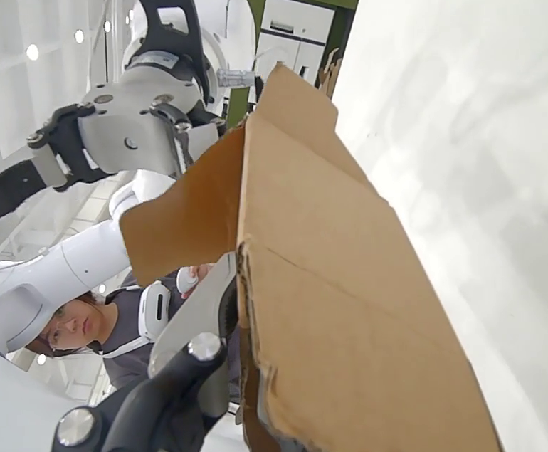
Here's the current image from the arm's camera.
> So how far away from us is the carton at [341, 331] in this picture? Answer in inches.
3.1 inches
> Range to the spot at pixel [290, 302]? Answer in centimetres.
7.9 centimetres
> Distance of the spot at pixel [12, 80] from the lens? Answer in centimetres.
465.1 centimetres
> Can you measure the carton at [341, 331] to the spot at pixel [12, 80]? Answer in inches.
248.7 inches
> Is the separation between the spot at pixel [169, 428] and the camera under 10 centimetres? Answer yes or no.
Yes
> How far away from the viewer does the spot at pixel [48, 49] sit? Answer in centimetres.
518.8 centimetres
